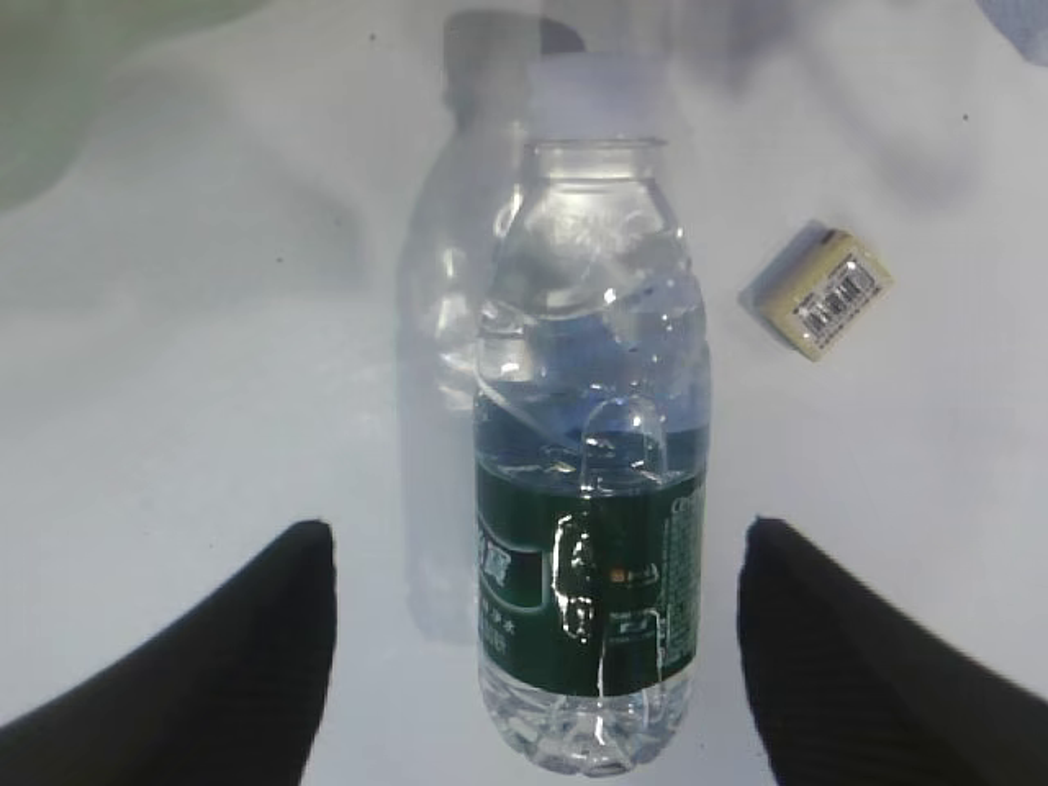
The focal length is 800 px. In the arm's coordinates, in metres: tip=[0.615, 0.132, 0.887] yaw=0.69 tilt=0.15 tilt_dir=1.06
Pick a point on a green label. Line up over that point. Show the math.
Green label: pixel (537, 547)
Where the gripper would land: (494, 407)
Gap right in the picture: about 0.009 m
Gap up in the picture: about -0.032 m
Picture right, in the arm's axes = (cos(yaw), sin(yaw)) = (cos(0.69), sin(0.69)) = (0.771, 0.637)
Picture up, in the arm's axes = (-sin(yaw), cos(yaw)) = (-0.637, 0.771)
Move = gap right * picture right + gap up * picture up = 0.009 * (0.771, 0.637) + (-0.032) * (-0.637, 0.771) = (0.027, -0.019) m
Target = tip + move = (0.615, 0.132) + (0.027, -0.019) = (0.642, 0.113) m
Distance to move = sqrt(0.027^2 + (-0.019)^2) = 0.033 m
Lined up to begin with (within 0.02 m)? 0.033 >= 0.02, so no
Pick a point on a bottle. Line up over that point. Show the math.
Bottle: pixel (593, 557)
Where the gripper would land: (494, 407)
Gap right in the picture: about 0.022 m
Gap up in the picture: about -0.033 m
Picture right, in the arm's axes = (cos(yaw), sin(yaw)) = (cos(0.69), sin(0.69)) = (0.771, 0.637)
Picture up, in the arm's axes = (-sin(yaw), cos(yaw)) = (-0.637, 0.771)
Move = gap right * picture right + gap up * picture up = 0.022 * (0.771, 0.637) + (-0.033) * (-0.637, 0.771) = (0.038, -0.011) m
Target = tip + move = (0.615, 0.132) + (0.038, -0.011) = (0.653, 0.121) m
Distance to move = sqrt(0.038^2 + (-0.011)^2) = 0.040 m
Lined up to begin with (within 0.02 m)? 0.040 >= 0.02, so no
